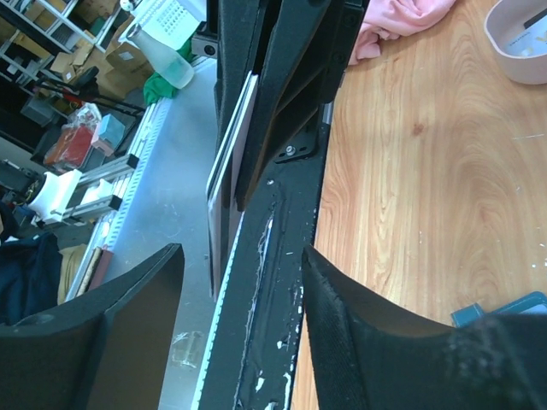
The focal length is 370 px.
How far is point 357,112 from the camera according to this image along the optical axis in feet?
1.604

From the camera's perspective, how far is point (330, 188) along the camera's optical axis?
0.454 meters

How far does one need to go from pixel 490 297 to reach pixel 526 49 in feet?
0.831

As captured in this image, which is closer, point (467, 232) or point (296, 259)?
point (467, 232)

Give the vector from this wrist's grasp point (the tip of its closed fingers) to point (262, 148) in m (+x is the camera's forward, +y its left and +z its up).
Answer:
(-0.013, -0.010, 0.040)

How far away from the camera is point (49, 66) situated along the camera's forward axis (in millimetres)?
3987

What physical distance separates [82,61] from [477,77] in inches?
162.60

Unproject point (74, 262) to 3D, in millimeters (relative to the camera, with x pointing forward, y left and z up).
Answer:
(931, 520, -151)

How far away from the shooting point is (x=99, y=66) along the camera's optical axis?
3.285 m

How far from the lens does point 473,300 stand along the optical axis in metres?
0.305

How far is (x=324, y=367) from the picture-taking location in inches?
4.00

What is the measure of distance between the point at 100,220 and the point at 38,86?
14.227 feet

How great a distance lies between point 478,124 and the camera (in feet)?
1.238

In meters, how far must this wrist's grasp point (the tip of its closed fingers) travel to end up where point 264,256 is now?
0.316

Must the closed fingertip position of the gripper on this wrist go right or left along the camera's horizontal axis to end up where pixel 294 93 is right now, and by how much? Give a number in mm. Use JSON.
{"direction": "right", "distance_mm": 22}

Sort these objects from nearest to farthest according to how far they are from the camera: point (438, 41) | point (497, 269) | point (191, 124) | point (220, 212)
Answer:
point (220, 212) < point (497, 269) < point (438, 41) < point (191, 124)

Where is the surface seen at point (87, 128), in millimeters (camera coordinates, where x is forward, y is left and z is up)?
(3299, 1723, 709)

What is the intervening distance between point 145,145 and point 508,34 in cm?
72.5

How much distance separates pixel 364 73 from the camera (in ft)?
1.694

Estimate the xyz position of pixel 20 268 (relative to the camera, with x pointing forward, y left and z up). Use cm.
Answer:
(96.3, 69.1, -17.4)

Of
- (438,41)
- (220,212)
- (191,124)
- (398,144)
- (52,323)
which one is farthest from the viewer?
(191,124)

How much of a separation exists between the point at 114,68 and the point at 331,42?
11.888ft

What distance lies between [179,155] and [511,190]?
1.877 feet

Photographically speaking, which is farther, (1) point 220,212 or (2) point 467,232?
(2) point 467,232

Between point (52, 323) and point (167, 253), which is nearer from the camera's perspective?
point (52, 323)

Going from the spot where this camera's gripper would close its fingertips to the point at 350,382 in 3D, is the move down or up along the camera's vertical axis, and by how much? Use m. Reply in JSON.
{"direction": "down", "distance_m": 0.017}

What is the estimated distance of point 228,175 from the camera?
127 mm
